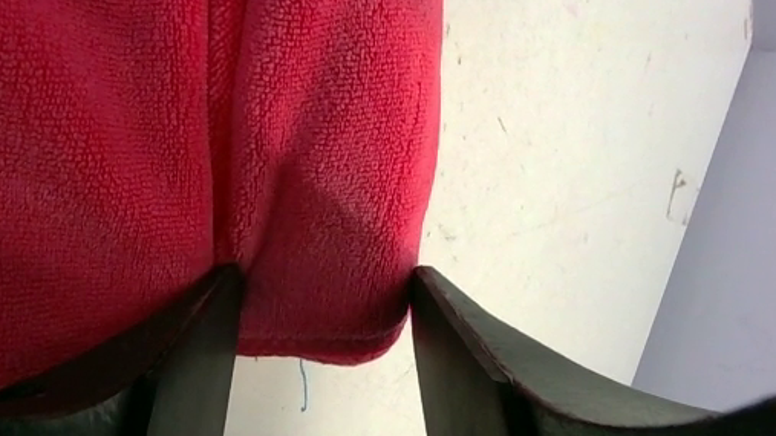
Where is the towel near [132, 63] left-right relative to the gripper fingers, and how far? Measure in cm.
3.8 left
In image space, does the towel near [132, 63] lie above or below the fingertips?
above
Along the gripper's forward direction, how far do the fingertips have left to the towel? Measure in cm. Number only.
1.6
